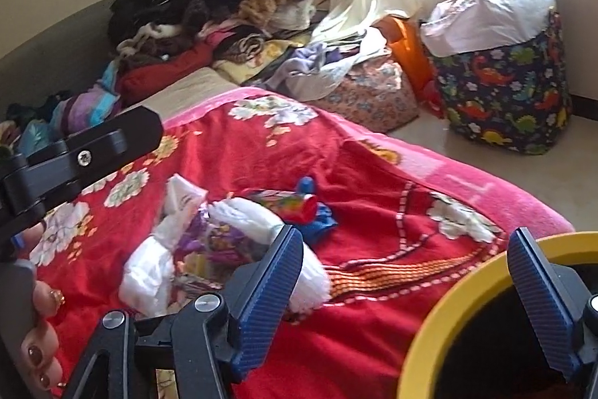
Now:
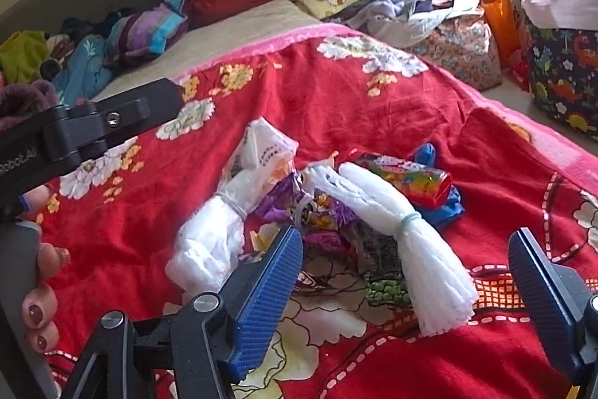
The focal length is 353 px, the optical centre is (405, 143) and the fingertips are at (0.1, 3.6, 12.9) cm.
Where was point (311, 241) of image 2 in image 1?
[219, 259]
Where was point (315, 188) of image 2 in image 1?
[217, 220]
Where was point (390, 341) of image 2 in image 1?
[281, 324]
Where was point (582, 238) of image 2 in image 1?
[433, 229]
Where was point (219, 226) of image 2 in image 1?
[153, 256]
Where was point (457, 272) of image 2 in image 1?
[313, 266]
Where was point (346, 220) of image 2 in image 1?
[237, 239]
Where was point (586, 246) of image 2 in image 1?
[436, 235]
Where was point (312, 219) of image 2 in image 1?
[216, 242]
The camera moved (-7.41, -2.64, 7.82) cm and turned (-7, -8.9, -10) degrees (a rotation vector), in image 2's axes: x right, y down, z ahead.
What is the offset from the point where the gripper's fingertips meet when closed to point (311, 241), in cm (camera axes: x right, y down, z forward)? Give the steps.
Match in image 1: (219, 259)
Lens distortion: too large to triangulate
Depth by eye ≈ 23.5 cm
Right of the camera ≈ -6.6 cm
Down from the camera ≈ 6.9 cm
Offset = (right, down, depth) - fingertips = (-6.6, 6.9, 23.5) - (0.1, 3.6, 12.9) = (-6.7, 3.3, 10.6) cm
Between the fingers? no
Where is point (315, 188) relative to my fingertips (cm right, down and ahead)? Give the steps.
Match in image 1: (217, 220)
Lens distortion: too large to triangulate
Depth by eye ≈ 27.0 cm
Right of the camera ≈ -7.1 cm
Down from the camera ≈ 3.5 cm
Offset = (right, down, depth) - fingertips = (-7.1, 3.5, 27.0) - (0.1, 3.6, 12.9) = (-7.2, -0.1, 14.1) cm
Between the fingers? no
